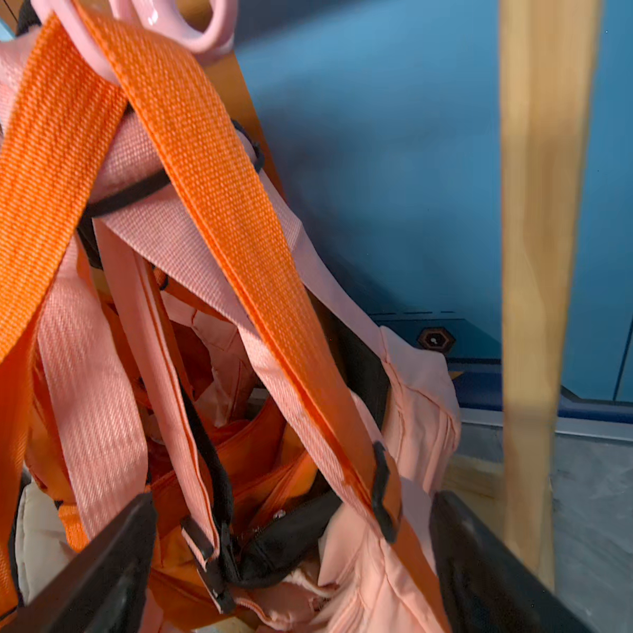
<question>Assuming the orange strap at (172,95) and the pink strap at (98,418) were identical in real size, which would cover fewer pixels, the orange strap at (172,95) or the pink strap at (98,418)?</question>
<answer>The pink strap</answer>
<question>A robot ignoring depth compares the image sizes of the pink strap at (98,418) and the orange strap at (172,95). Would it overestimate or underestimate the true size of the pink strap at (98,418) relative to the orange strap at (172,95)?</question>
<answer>Underestimate</answer>
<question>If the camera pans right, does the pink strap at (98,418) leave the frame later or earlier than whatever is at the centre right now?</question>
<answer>Earlier</answer>
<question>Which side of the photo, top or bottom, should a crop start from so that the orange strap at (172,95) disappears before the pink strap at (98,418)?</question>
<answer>Top</answer>
